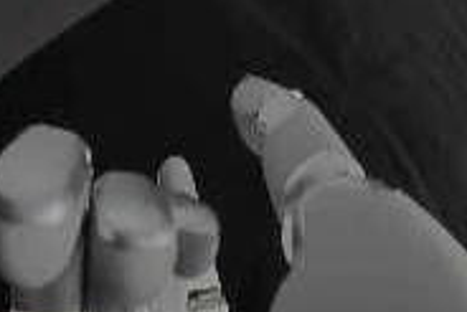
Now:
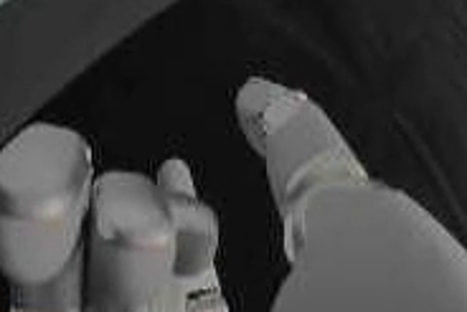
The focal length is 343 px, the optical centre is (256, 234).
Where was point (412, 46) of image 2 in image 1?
[393, 49]
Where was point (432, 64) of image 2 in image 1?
[413, 68]
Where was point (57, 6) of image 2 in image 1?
out of view
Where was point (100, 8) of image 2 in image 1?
out of view
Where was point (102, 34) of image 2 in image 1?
[63, 10]
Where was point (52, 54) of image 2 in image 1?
[9, 27]
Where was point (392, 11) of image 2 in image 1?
[374, 12]
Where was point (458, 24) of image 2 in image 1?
[441, 30]
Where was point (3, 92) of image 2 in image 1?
out of view
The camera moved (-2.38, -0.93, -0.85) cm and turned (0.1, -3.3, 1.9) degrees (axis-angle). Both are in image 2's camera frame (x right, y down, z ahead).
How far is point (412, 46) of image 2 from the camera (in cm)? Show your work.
Match in image 1: (393, 49)
Lens distortion: too large to triangulate
Depth ≈ 121.2 cm
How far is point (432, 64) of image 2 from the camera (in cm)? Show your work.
Match in image 1: (413, 68)
Lens distortion: too large to triangulate
Depth ≈ 126.9 cm
